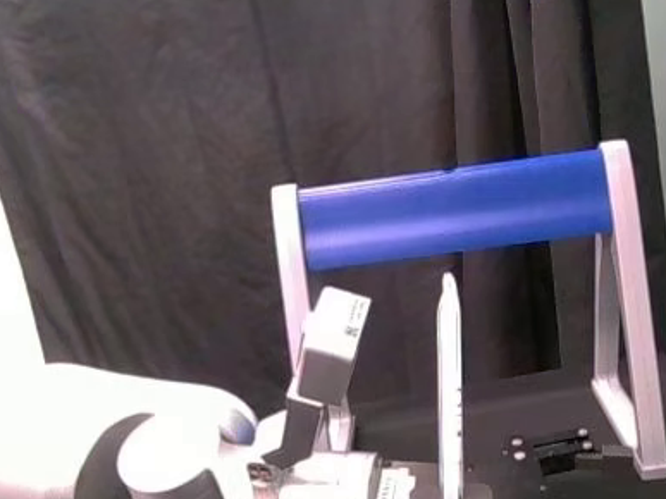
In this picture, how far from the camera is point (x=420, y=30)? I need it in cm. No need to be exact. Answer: 112 cm
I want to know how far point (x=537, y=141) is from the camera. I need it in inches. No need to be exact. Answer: 38 in
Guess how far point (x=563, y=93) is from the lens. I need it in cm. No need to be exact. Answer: 85 cm
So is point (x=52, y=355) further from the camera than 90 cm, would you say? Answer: Yes
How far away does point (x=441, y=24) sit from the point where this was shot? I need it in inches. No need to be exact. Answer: 43 in
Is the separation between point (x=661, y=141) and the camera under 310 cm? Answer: Yes
